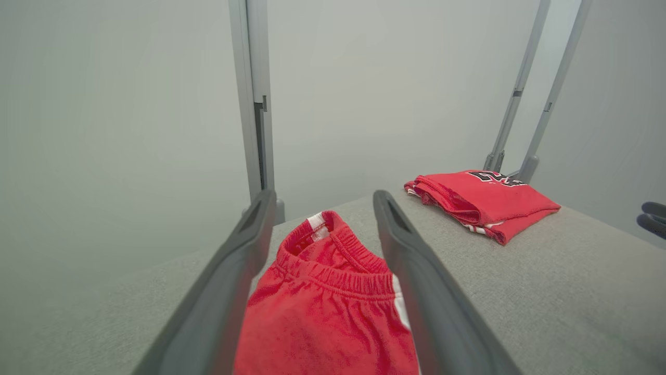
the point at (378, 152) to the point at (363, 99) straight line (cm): 17.0
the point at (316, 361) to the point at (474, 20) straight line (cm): 88.6
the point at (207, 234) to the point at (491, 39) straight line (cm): 97.6
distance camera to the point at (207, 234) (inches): 23.1
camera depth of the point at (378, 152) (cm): 75.2
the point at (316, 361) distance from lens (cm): 19.0
